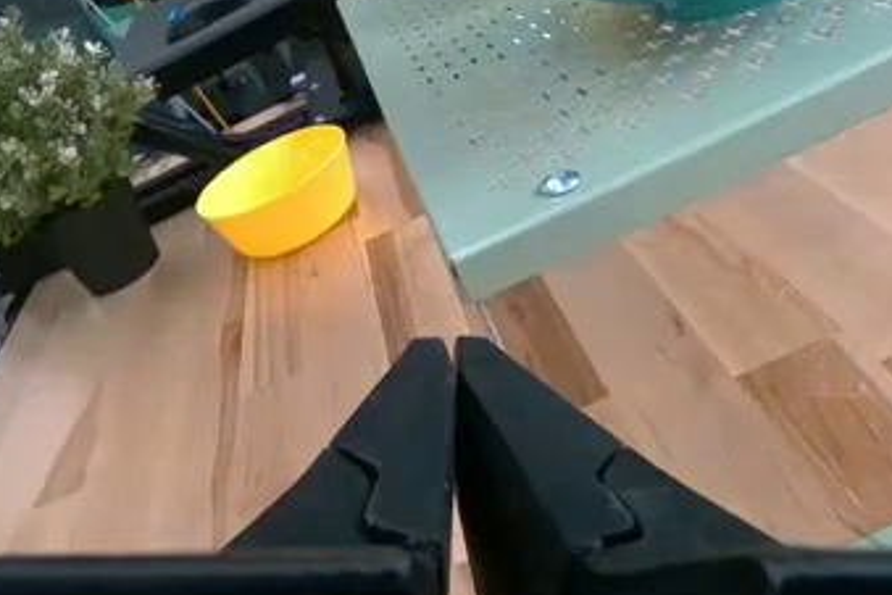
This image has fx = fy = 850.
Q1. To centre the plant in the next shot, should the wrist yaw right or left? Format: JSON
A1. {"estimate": "left"}

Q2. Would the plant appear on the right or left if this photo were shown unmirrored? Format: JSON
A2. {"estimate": "left"}

